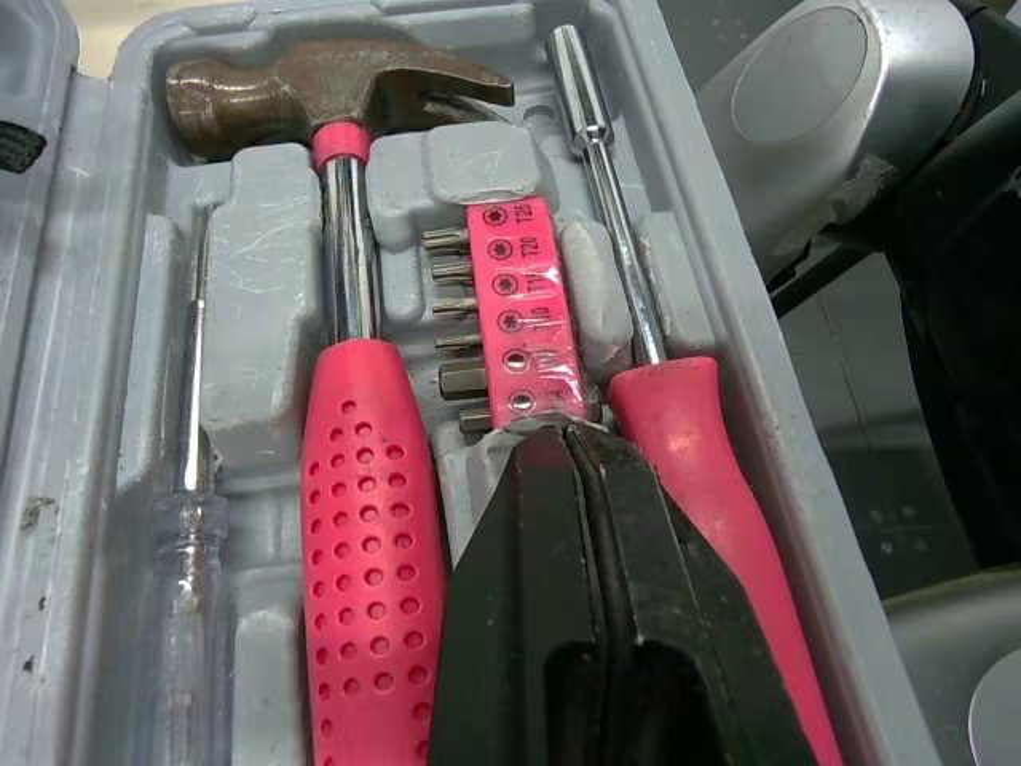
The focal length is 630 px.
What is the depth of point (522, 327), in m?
0.104
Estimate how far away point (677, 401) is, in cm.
9.7
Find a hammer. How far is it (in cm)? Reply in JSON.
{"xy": [346, 321], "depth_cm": 11.0}
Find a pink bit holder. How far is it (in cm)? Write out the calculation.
Pixel: (511, 304)
Edges: (477, 317), (567, 306)
Size in pixels = sqrt((567 - 477)^2 + (317 - 306)^2) = 91 px
Physical size: about 1.5 cm
Depth = focal length * physical size / size in pixels = 630 * 1.5 / 91 = 10.4 cm
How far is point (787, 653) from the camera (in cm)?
7.8
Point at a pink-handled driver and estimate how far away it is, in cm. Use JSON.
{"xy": [702, 465], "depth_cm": 9.2}
